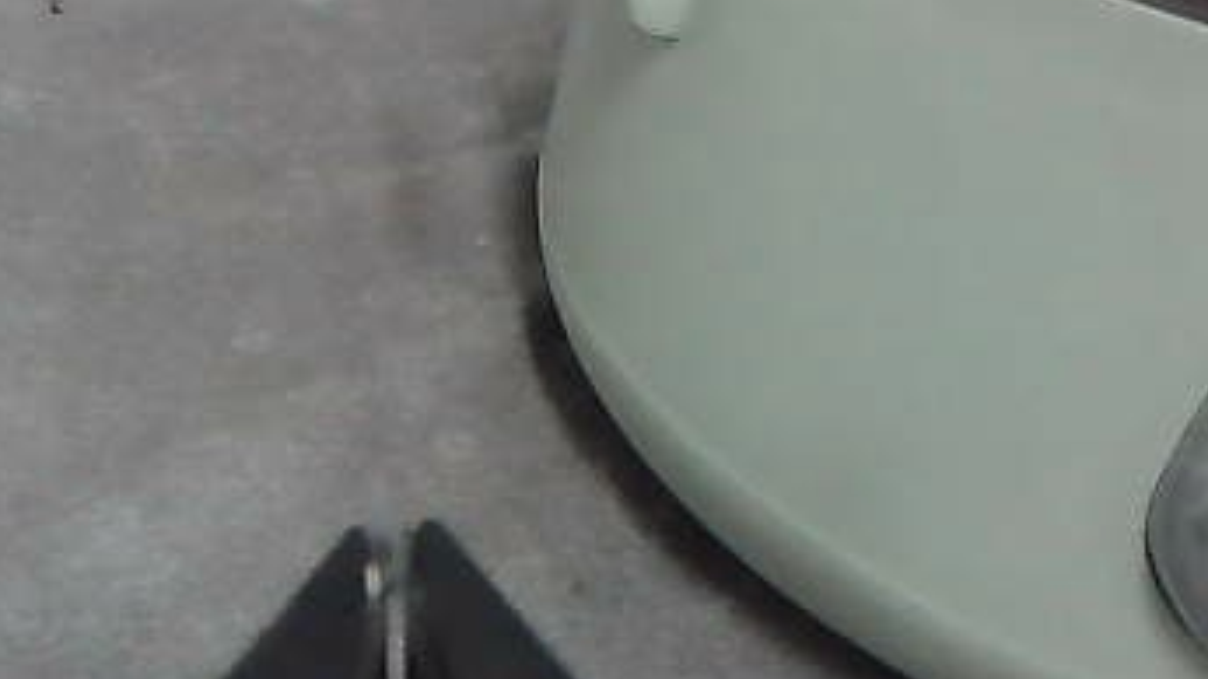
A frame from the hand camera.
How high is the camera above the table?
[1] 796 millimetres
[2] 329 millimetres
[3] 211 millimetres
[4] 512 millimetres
[3] 211 millimetres
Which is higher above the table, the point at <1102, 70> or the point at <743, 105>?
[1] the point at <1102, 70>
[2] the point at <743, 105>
[1] the point at <1102, 70>
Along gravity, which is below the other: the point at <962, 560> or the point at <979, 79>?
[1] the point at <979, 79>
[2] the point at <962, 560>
[2] the point at <962, 560>
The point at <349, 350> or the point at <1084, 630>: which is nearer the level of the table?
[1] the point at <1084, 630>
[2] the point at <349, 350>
[2] the point at <349, 350>
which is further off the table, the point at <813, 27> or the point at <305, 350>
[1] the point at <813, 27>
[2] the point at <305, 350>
[1] the point at <813, 27>
